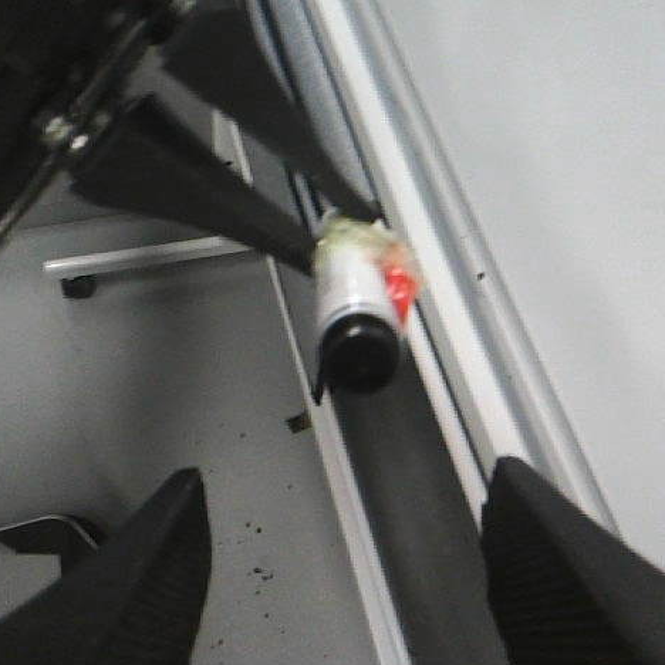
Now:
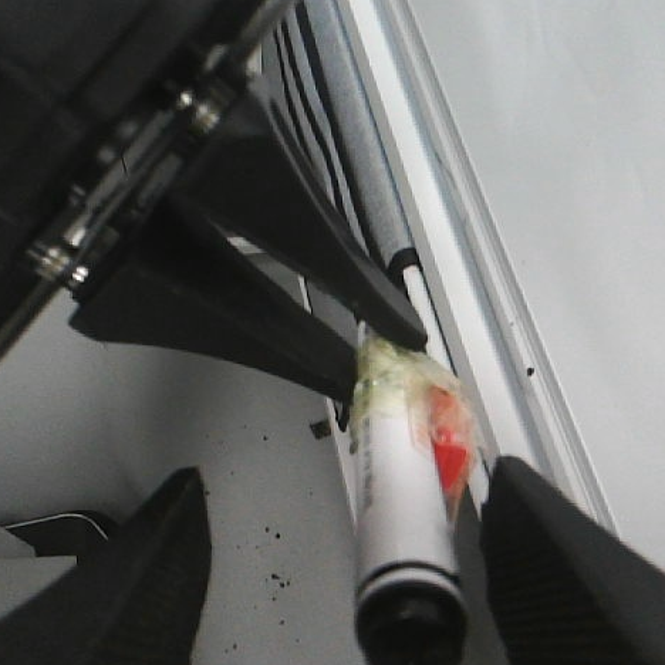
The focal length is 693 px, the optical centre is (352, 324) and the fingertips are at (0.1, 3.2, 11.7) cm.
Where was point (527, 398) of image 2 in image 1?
[479, 301]
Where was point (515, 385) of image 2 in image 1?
[467, 291]
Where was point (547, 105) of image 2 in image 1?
[481, 19]
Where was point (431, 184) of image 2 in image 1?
[376, 101]
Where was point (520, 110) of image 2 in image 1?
[458, 27]
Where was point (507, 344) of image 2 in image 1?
[460, 256]
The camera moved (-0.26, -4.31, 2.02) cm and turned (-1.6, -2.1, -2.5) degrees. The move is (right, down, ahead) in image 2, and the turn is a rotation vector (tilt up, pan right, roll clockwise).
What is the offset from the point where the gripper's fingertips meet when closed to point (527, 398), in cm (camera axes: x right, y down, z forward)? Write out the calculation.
Same point in image 1: (479, 301)
Lens distortion: small
With the camera's turn undone = (479, 301) rotated by (1.6, 2.1, 2.5) degrees = (507, 288)
Disparity in y = 288 - 398 = -110 px
Pixels from centre = 288 - 324 = -36 px
Depth = (focal length * move down - pixels from centre * move ahead) / disparity = (693 * (-4.31) - (-36) * 2.02) / (-110) = (-2986.83 - (-72.72)) / (-110) = -2914.11 / (-110) = 26.5 cm
Right of the camera = (x - centre x) * depth / focal length = (527 - 352) * 26.5 / 693 = 6.7 cm
Down from the camera = (y - centre y) * depth / focal length = (398 - 324) * 26.5 / 693 = 2.8 cm
From the fingertips = (right, down, depth) - fingertips = (6.7, 2.8, 26.5) - (0.1, 3.2, 11.7) = (6.6, -0.4, 14.8) cm
Between the fingers? no
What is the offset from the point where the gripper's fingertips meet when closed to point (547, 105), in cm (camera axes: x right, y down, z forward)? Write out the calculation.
Same point in image 1: (481, 19)
Lens distortion: small
With the camera's turn undone = (481, 19) rotated by (1.6, 2.1, 2.5) degrees = (523, 0)
Disparity in y = 0 - 105 = -105 px
Pixels from centre = 0 - 324 = -324 px
Depth = (focal length * move down - pixels from centre * move ahead) / disparity = (693 * (-4.31) - (-324) * 2.02) / (-105) = (-2986.83 - (-654.48)) / (-105) = -2332.35 / (-105) = 22.2 cm
Right of the camera = (x - centre x) * depth / focal length = (547 - 352) * 22.2 / 693 = 6.2 cm
Down from the camera = (y - centre y) * depth / focal length = (105 - 324) * 22.2 / 693 = -7.0 cm
From the fingertips = (right, down, depth) - fingertips = (6.2, -7.0, 22.2) - (0.1, 3.2, 11.7) = (6.1, -10.2, 10.5) cm
Between the fingers? no
